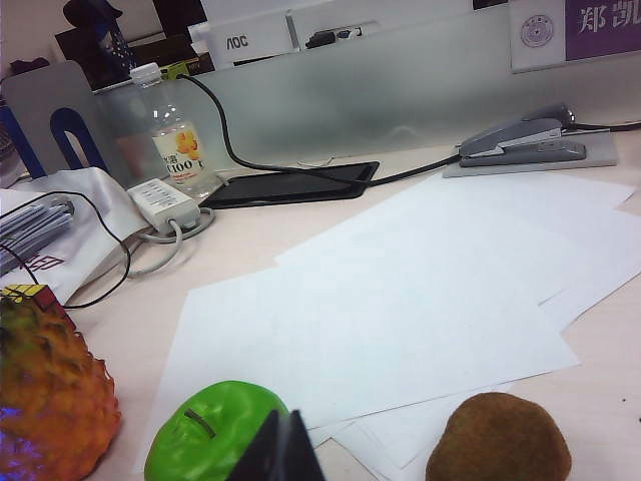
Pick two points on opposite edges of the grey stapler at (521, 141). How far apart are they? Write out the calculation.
Actual span ≈ 5.3 cm
Edge pixels: (520, 117), (523, 163)
Span in pixels = √((523 - 520)² + (163 - 117)²) = 46 px
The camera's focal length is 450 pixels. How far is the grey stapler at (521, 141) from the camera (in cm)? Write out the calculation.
Distance = focal length × actual span / span in pixels = 450 × 5.3 / 46 = 51.8 cm
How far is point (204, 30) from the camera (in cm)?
101.6
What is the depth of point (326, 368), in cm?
33.7
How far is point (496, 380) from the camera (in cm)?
29.0
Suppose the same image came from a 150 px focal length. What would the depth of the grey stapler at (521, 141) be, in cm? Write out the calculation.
Distance = focal length × actual span / span in pixels = 150 × 5.3 / 46 = 17.3 cm
